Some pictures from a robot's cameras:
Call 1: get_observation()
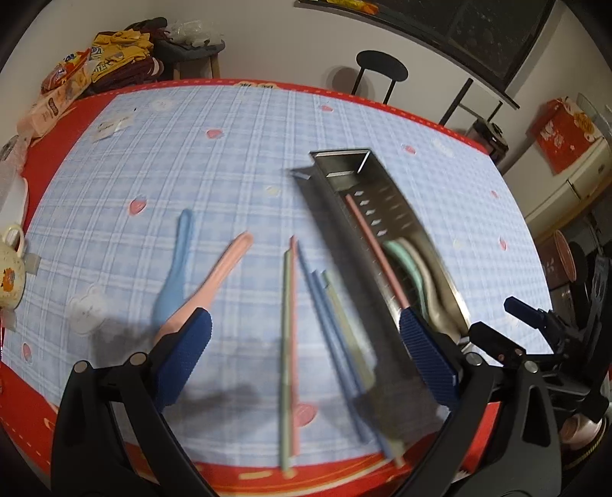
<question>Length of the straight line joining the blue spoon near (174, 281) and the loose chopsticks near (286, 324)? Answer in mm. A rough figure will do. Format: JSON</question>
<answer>{"value_mm": 115}</answer>
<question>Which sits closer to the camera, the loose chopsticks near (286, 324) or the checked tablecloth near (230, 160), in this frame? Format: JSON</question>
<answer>{"value": "loose chopsticks"}</answer>
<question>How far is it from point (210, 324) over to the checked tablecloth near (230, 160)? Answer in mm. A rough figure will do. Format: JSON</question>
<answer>{"value_mm": 247}</answer>
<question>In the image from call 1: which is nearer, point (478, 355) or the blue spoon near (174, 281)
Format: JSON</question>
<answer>{"value": "point (478, 355)"}</answer>
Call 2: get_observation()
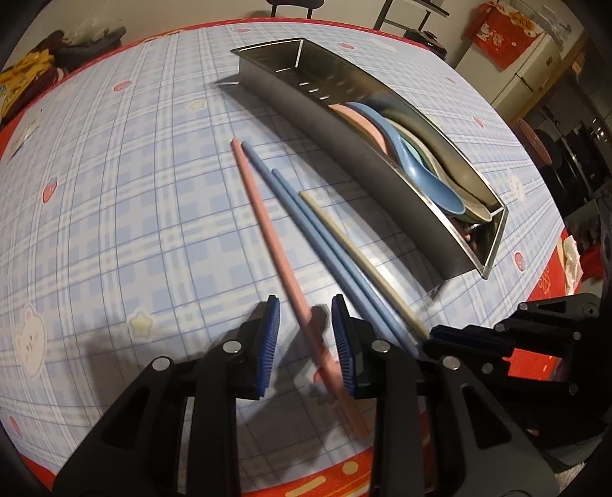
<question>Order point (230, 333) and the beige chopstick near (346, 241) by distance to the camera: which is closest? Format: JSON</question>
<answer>{"value": "point (230, 333)"}</answer>
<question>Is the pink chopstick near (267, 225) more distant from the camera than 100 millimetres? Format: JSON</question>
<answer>{"value": true}</answer>
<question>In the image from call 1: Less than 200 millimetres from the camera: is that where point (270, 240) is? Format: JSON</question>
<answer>{"value": false}</answer>
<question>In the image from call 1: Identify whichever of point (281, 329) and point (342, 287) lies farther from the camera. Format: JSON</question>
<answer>{"value": "point (342, 287)"}</answer>
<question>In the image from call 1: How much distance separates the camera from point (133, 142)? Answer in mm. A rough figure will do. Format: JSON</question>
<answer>{"value_mm": 278}</answer>
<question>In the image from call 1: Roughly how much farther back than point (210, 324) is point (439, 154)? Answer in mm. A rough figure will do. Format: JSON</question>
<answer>{"value_mm": 322}</answer>
